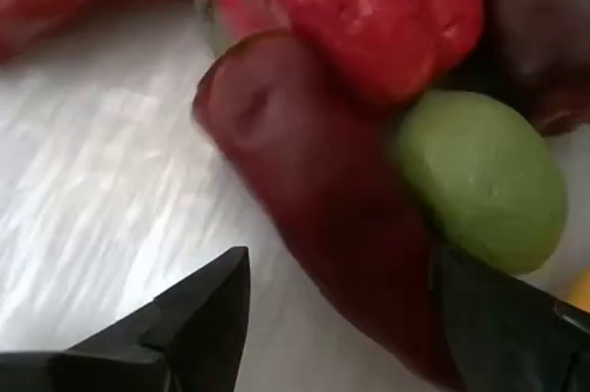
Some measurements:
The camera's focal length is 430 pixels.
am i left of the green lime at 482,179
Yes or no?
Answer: Yes
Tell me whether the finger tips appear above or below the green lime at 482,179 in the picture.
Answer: Below
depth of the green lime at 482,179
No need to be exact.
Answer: 11 cm
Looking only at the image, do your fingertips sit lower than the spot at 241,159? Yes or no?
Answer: Yes
